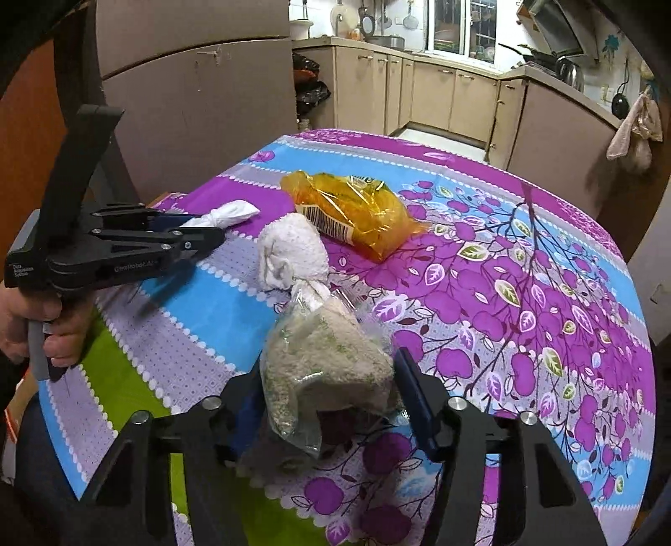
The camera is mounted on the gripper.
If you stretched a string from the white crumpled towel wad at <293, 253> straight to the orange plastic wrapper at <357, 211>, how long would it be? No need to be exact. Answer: 56 millimeters
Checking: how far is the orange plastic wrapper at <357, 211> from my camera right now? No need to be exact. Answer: 173 millimeters
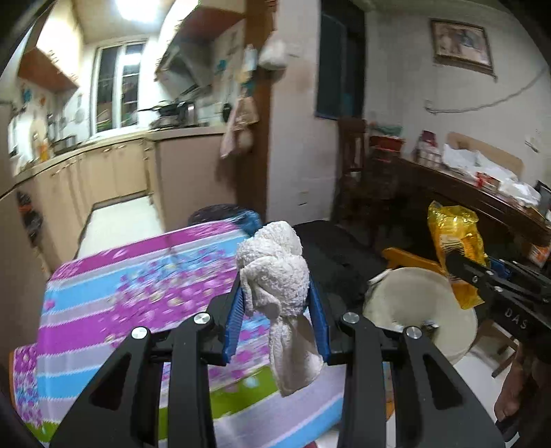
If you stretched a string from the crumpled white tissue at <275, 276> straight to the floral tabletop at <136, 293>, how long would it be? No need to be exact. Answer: 382 millimeters
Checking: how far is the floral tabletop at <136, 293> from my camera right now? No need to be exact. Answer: 340 millimeters
